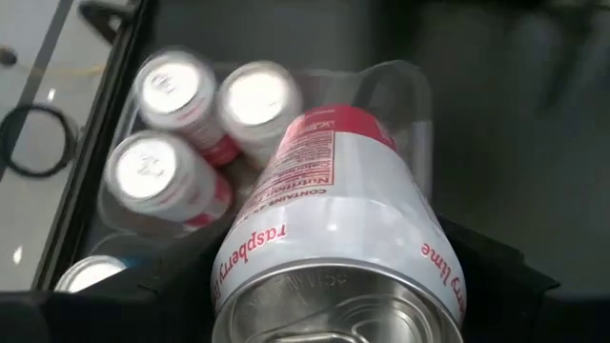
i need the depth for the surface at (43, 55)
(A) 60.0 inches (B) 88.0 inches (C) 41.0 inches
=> A
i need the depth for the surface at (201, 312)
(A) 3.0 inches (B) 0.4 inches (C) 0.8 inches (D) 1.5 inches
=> A
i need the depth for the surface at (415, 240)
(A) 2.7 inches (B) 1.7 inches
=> A
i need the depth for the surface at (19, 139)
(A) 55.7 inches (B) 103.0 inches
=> A
